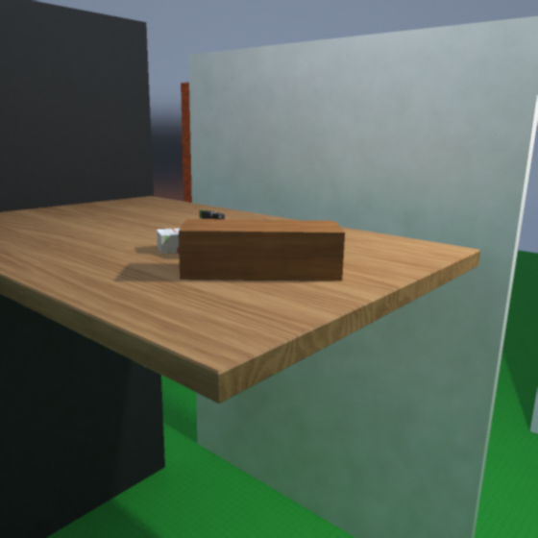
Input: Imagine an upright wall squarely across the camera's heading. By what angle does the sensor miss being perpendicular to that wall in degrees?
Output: 74 deg
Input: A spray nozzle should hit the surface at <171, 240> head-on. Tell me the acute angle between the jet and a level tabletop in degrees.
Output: 0 deg
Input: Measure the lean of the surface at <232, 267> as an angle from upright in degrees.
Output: 0 deg
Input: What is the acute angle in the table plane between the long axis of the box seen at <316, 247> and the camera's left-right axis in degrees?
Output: 2 deg
